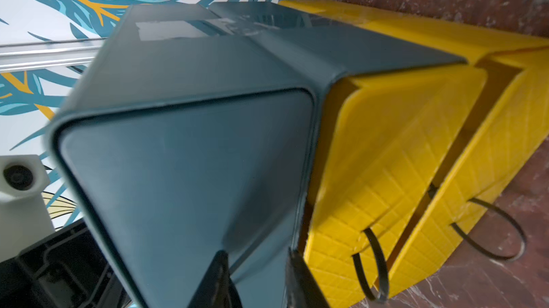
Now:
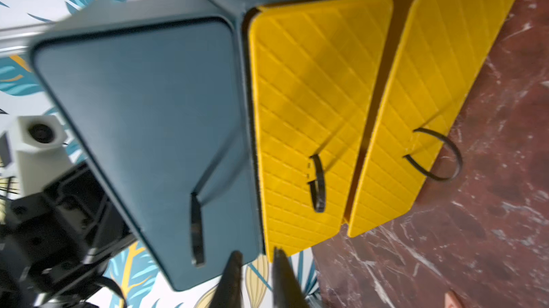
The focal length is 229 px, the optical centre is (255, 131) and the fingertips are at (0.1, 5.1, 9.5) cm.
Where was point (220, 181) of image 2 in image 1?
[260, 259]
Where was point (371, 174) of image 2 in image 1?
[416, 244]
